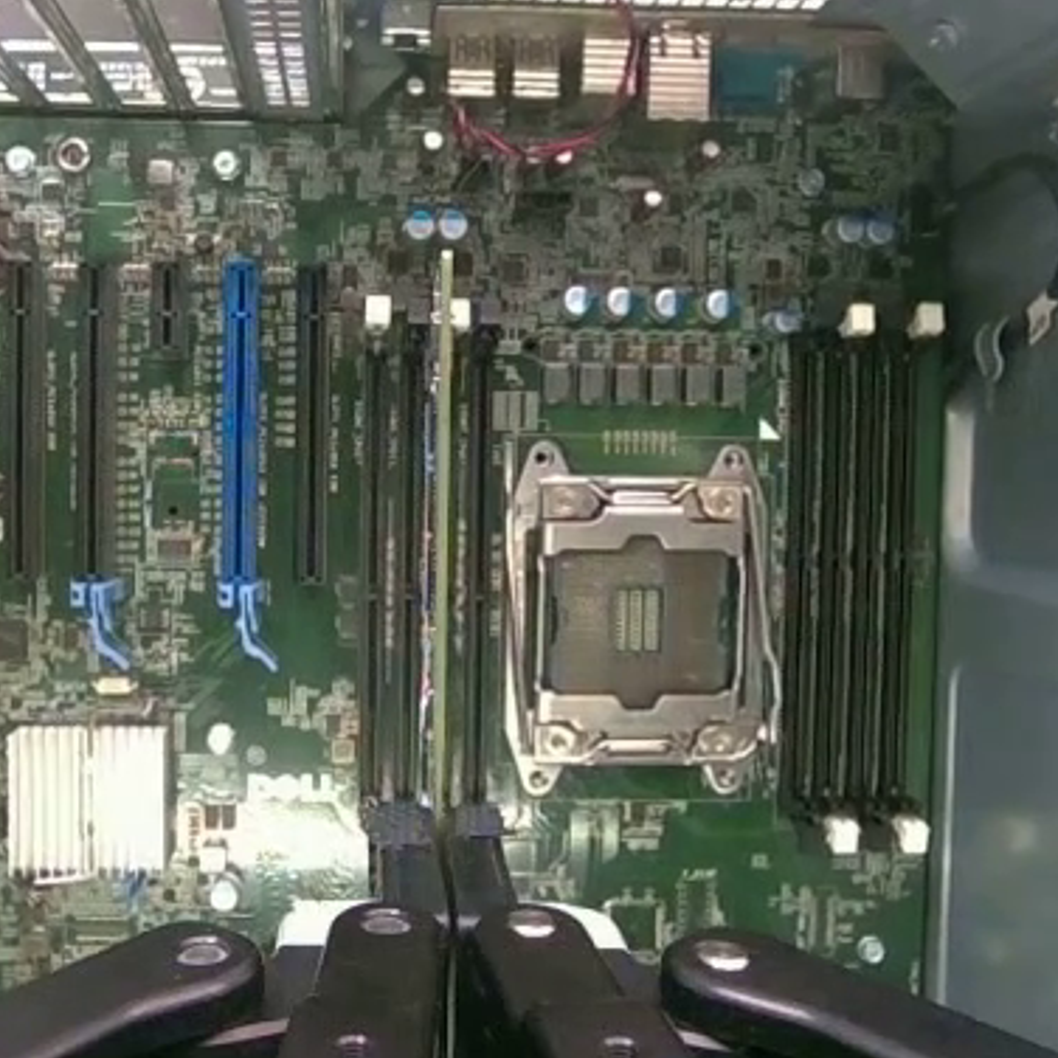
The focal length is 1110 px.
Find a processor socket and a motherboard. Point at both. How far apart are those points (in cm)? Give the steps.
Processor socket: at (637, 657), depth ≈ 32.5 cm
Motherboard: at (324, 474), depth ≈ 32.1 cm
Gap across the image ≈ 10.6 cm
Depth gap = 32.5 - 32.1 = 0.4 cm
Total distance = √(gap across the image² + depth gap²) = √(10.6² + 0.4²) = 10.6 cm
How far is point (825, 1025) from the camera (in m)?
0.089
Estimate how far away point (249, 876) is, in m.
0.325
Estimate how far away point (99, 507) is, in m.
0.315
